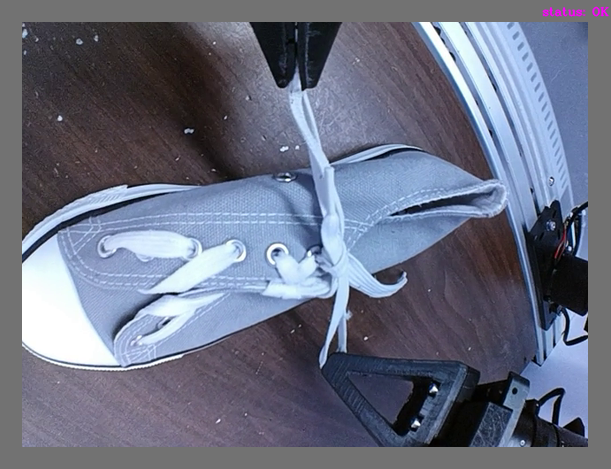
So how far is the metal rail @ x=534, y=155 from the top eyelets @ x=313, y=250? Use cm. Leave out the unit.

25.9

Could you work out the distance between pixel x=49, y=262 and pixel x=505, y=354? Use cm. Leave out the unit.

44.2

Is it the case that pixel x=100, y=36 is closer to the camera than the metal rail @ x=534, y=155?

Yes.

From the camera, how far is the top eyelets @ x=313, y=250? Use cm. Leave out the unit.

11.3

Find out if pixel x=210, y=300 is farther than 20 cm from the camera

No.

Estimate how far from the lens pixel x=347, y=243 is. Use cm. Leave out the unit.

11.5

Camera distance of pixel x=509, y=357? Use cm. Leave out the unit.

30.9

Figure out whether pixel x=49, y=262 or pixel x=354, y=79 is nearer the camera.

pixel x=49, y=262

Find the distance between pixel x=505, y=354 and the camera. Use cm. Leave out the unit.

30.1

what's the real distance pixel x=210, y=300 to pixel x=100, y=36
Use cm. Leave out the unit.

14.4

